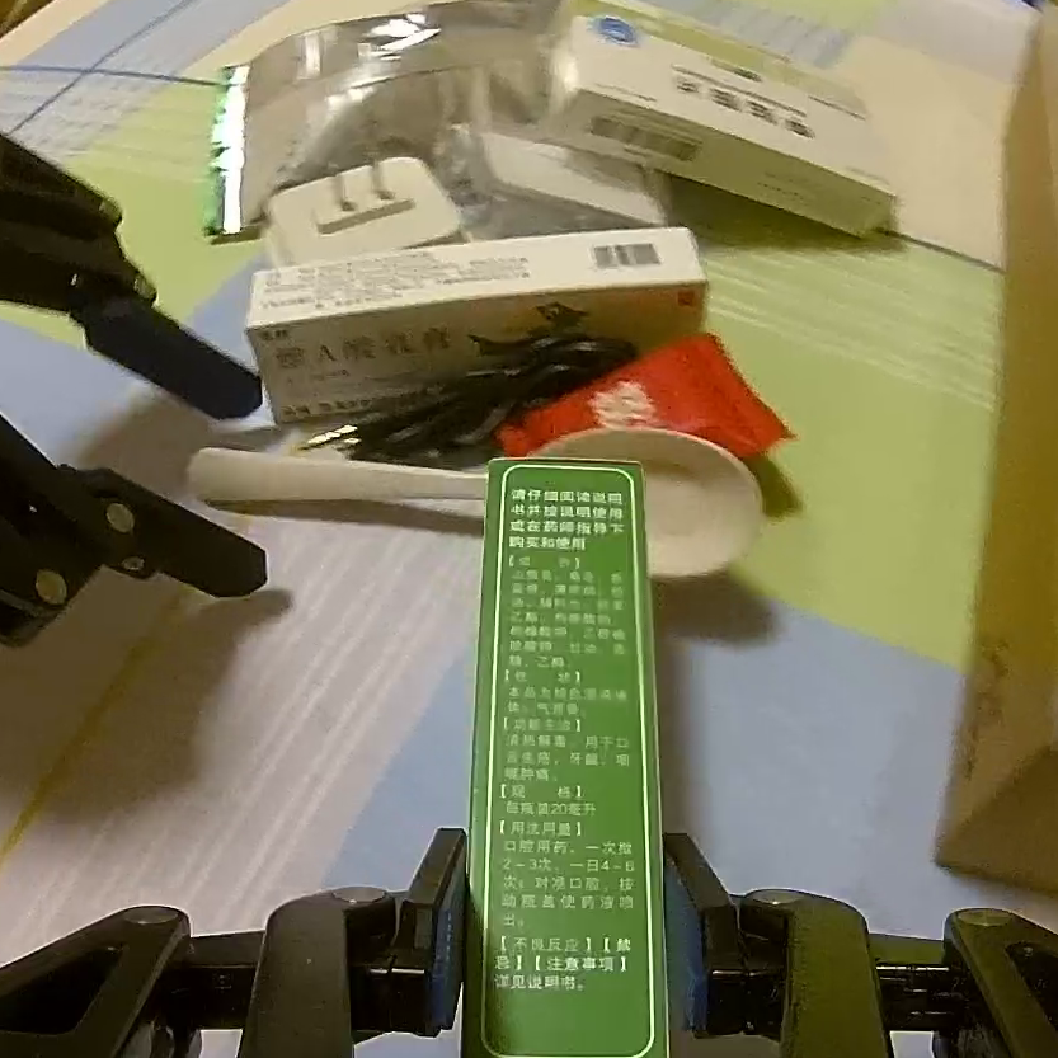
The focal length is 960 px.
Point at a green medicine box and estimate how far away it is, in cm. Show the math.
Pixel: (565, 752)
Opposite edges: (471, 770), (659, 770)
Size in the image = 659 − 471 = 188 px
Real size ≈ 2.7 cm
Distance from the camera = focal length × real size ÷ size in the image = 960 × 2.7 ÷ 188 = 13.8 cm
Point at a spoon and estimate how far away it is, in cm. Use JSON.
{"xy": [705, 506], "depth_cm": 21.1}
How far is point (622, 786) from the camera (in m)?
0.13
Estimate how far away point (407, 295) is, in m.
0.24
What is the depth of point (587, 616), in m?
0.15
